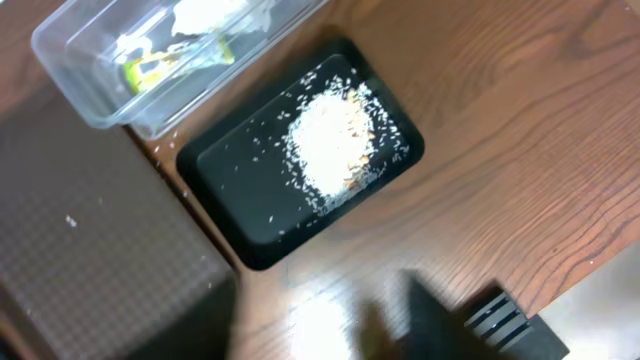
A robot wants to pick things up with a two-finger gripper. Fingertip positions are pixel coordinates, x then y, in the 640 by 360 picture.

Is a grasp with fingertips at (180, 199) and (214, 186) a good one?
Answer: Yes

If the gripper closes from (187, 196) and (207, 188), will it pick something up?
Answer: Yes

